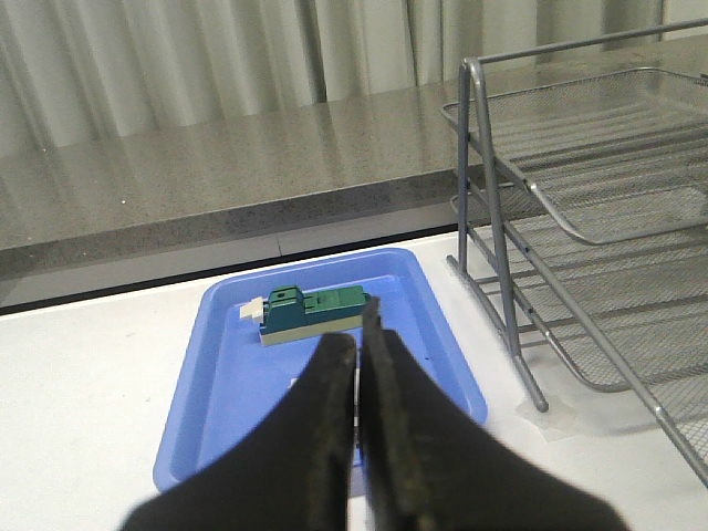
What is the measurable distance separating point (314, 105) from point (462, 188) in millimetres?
738

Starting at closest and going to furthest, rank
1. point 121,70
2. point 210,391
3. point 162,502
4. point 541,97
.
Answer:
point 162,502 < point 210,391 < point 541,97 < point 121,70

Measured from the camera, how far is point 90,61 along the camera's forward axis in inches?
45.21

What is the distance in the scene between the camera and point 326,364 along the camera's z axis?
103 mm

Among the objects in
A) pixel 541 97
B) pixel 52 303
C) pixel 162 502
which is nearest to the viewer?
pixel 162 502

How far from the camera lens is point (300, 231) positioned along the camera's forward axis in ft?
2.44

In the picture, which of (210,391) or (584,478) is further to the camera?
(210,391)

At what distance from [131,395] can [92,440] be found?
5.8 centimetres

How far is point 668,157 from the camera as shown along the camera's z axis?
0.49 metres

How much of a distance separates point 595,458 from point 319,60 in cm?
102.0

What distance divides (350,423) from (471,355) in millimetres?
450

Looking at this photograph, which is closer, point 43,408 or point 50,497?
point 50,497

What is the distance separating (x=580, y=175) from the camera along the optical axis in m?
0.50

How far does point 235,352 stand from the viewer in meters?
0.58

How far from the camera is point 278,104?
1261 millimetres

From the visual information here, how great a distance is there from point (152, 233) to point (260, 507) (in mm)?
705

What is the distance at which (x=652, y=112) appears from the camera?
610 mm

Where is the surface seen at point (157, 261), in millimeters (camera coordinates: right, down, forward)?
(-268, 28, 739)

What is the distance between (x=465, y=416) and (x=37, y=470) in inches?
20.58

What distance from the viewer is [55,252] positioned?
71.2 centimetres

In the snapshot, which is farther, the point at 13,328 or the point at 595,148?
the point at 13,328

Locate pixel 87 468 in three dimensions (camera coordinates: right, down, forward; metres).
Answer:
(-0.230, 0.196, 0.470)

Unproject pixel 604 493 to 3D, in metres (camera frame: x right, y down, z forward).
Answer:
(0.172, 0.174, 0.377)
